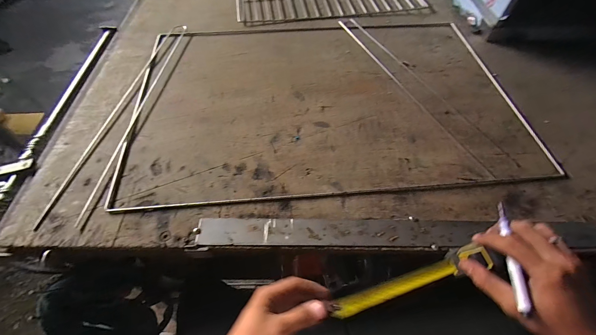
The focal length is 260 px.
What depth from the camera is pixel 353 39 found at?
76.7 cm

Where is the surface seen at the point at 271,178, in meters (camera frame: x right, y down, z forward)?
(-0.053, 0.021, 0.518)

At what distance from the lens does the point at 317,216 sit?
18.75 inches

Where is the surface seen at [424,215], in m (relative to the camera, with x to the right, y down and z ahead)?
(0.232, 0.088, 0.485)

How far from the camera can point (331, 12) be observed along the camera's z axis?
2.800 ft

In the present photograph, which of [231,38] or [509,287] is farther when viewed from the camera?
[231,38]

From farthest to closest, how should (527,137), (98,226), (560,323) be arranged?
(527,137)
(98,226)
(560,323)

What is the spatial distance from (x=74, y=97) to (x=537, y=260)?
940 millimetres

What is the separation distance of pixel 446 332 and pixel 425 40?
2.471ft

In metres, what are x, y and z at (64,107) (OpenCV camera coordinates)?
(-0.572, -0.147, 0.646)

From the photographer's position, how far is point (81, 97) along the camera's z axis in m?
0.652

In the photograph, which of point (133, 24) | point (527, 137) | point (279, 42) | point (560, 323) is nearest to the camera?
point (560, 323)

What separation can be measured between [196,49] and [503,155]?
31.26 inches

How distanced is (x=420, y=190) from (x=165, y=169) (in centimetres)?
50.4

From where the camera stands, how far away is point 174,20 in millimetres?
832

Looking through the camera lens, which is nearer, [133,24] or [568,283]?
[568,283]

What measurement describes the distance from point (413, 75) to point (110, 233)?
0.760 m

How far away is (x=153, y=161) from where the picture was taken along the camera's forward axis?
1.775 ft

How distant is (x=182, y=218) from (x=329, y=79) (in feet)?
1.546

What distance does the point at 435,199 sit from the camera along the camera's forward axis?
19.70 inches

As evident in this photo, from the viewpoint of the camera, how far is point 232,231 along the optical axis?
459 mm

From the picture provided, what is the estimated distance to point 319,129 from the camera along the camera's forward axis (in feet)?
1.913
